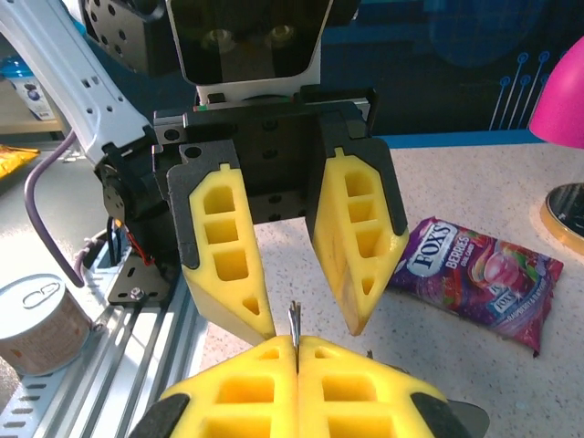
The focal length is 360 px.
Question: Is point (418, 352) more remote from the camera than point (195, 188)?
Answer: yes

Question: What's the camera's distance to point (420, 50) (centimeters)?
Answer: 61.8 cm

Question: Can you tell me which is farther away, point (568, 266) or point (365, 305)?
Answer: point (568, 266)

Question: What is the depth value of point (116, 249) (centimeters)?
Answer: 46.1 cm

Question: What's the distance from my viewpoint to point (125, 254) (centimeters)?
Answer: 46.1 cm

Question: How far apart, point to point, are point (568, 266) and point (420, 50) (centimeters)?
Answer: 41.9 cm

